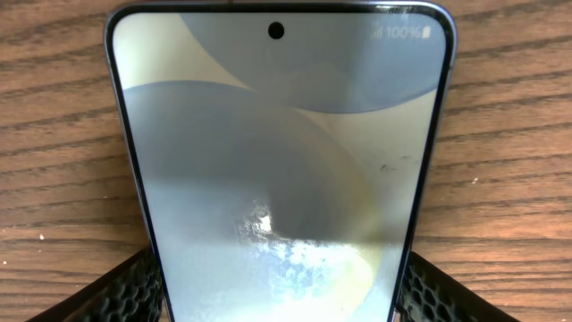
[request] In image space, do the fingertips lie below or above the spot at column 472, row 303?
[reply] above
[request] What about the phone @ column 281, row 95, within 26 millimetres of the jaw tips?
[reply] no
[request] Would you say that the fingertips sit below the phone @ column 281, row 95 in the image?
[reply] yes
